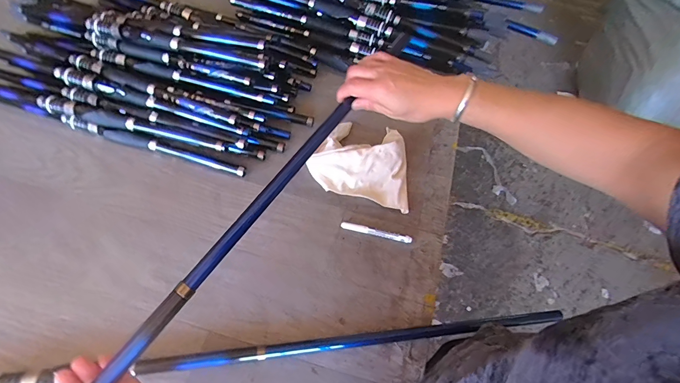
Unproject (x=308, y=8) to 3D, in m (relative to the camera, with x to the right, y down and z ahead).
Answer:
(-0.068, -0.395, 0.756)

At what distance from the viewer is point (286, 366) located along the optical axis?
49.6 cm

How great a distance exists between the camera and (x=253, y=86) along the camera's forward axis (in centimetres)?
64.6

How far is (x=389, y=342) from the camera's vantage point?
0.52m

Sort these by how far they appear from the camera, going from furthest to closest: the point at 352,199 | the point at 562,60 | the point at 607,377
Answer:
the point at 562,60 > the point at 352,199 > the point at 607,377

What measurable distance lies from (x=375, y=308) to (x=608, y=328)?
0.35 meters

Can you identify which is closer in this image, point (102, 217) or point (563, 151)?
point (563, 151)

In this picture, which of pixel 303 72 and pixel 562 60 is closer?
pixel 303 72

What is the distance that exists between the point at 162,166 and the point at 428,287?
1.678 feet

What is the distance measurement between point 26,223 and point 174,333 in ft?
1.02

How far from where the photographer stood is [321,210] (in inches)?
24.54

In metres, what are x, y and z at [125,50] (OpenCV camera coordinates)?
(-0.401, -0.263, 0.657)

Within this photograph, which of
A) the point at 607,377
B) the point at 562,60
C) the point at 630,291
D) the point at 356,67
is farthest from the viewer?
the point at 562,60

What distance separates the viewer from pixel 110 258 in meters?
0.55

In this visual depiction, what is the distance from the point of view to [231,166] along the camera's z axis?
629 mm

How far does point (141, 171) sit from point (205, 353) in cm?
33.9

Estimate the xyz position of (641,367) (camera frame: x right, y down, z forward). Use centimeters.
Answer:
(17.4, 10.2, 20.3)

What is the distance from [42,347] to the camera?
0.48 m

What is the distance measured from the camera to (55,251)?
544mm

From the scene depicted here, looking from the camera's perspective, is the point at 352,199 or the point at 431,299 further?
the point at 352,199

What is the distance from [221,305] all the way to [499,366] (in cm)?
39.1

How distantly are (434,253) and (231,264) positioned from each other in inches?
13.11

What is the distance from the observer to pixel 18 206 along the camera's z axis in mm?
569
